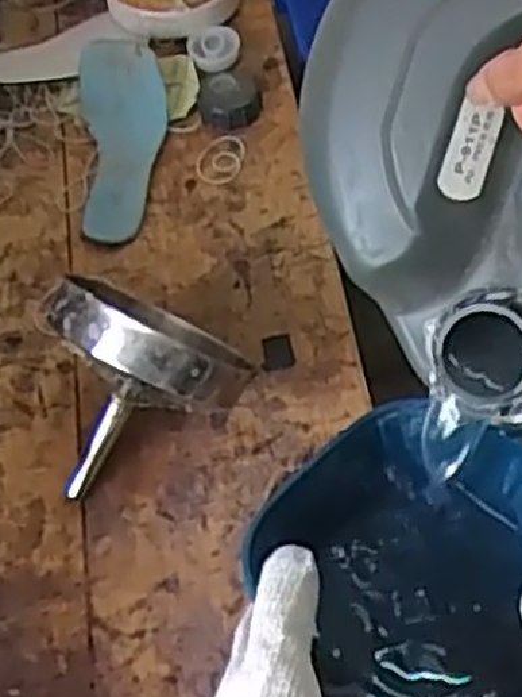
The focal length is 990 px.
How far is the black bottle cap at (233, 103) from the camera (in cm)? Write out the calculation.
Opposite edges: (198, 100), (262, 100)
True span ≈ 6.3 cm
Span in pixels = 262 - 198 = 64 px
Depth = focal length · true span / span in pixels = 990 · 6.3 / 64 = 97.5 cm
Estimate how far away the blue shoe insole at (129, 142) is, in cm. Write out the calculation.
Opposite edges: (118, 38), (123, 244)
True span ≈ 19.3 cm
Span in pixels = √((123 - 118)² + (244 - 38)²) = 206 px
Depth = focal length · true span / span in pixels = 990 · 19.3 / 206 = 92.8 cm
